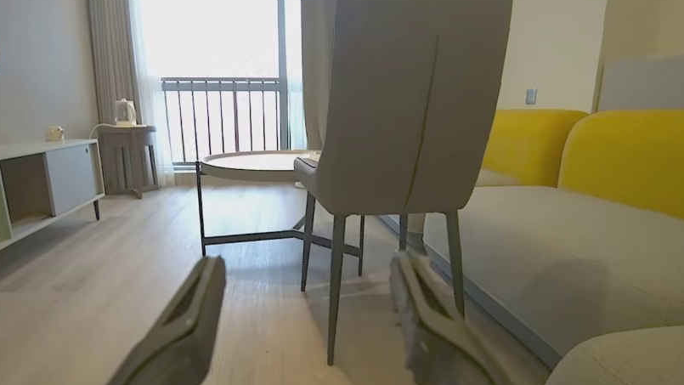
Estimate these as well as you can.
Q: Which has more distance from the camera: point <639, 304> or point <22, 27>? Tell me briefly.
A: For point <22, 27> versus point <639, 304>, the deeper object is point <22, 27>.
Q: Report the depth value at point <267, 42>. Tell me briefly.
A: In camera coordinates, point <267, 42> has a depth of 4.04m.
Q: Guess how far the grey chair at pixel <414, 90> is from the lens. Use a full sentence.
A: The camera sees the grey chair at pixel <414, 90> at a depth of 0.94m.
Q: Work out how far point <553, 6> is from the camera's viewpoint. Tell me briefly.
A: Point <553, 6> sits 2.63m from the camera.
Q: Can you see whether point <55, 51> or point <481, 132> is farther from the camera? Use a full sentence.
A: Of point <55, 51> and point <481, 132>, the camera is farther from point <55, 51>.
Q: Estimate the distance between the camera and point <312, 65>. Tell me briefly.
A: Along the camera's viewing axis, point <312, 65> is 3.95m out.
